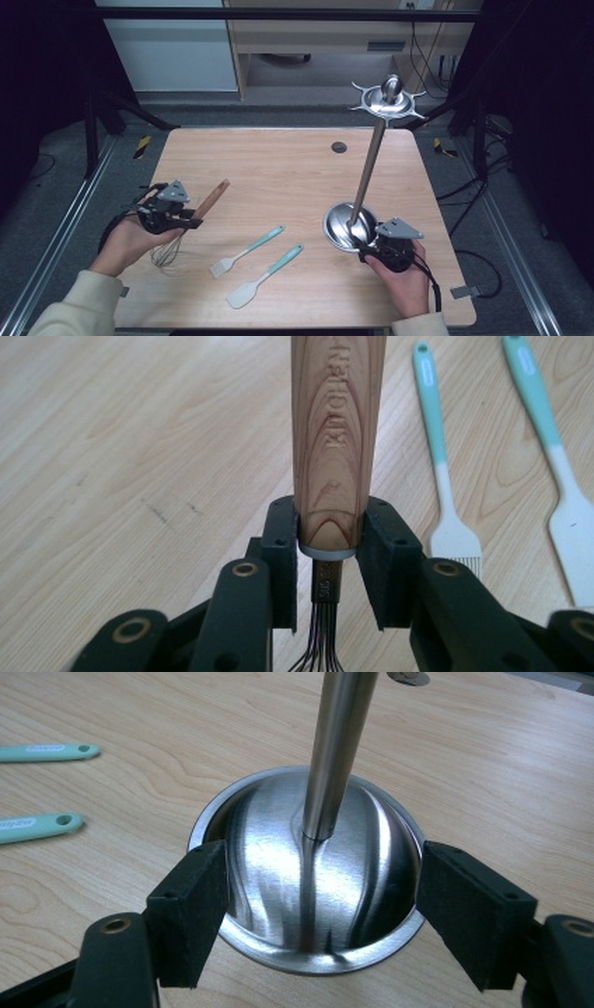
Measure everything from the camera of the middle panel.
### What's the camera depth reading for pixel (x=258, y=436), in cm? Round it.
24

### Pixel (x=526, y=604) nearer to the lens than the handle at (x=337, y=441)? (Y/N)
N

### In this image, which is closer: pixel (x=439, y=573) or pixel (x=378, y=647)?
pixel (x=439, y=573)

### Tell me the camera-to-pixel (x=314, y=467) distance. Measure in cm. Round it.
8

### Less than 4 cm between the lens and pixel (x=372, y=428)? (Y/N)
N

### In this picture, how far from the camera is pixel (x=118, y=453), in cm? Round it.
25

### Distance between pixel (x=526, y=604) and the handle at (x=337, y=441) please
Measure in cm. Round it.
19

